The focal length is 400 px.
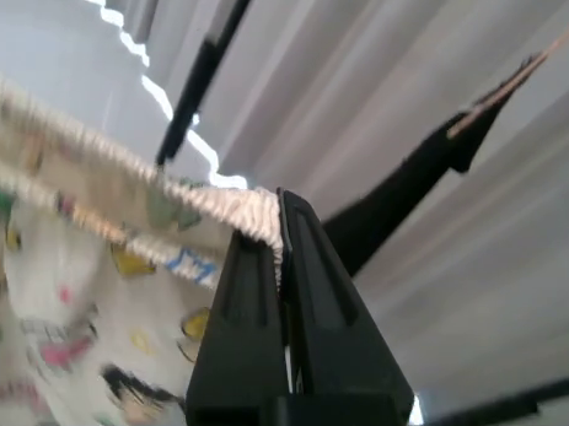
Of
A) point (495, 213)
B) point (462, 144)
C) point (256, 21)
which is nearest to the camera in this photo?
point (462, 144)

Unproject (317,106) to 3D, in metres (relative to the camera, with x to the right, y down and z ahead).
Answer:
(0.099, -0.333, 1.256)

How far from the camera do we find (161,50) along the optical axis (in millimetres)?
1611

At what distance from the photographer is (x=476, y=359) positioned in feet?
3.666

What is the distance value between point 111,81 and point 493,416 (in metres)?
1.615

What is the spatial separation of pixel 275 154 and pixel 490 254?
71.7 cm

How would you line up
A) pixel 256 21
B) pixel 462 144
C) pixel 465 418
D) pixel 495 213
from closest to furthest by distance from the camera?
pixel 462 144 < pixel 465 418 < pixel 495 213 < pixel 256 21

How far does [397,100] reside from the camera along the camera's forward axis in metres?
1.096

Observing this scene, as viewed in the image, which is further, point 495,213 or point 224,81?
point 224,81

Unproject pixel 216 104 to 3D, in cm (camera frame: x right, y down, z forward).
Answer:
(-26.0, -41.3, 149.5)

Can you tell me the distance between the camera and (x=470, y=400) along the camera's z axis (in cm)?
114.7

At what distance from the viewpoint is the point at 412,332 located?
120.8cm

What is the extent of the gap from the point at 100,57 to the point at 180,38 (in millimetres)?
377

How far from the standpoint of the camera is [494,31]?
0.921 m

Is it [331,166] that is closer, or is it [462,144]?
[462,144]

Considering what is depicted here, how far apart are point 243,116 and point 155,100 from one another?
0.462m

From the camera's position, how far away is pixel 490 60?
3.085 ft

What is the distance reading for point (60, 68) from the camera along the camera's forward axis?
146.1 centimetres

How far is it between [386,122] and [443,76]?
0.178 m

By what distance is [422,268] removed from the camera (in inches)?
45.51

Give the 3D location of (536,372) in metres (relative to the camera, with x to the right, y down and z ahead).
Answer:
(0.612, 0.391, 1.037)

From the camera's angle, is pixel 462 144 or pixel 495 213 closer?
pixel 462 144

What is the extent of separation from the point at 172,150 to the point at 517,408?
0.735m
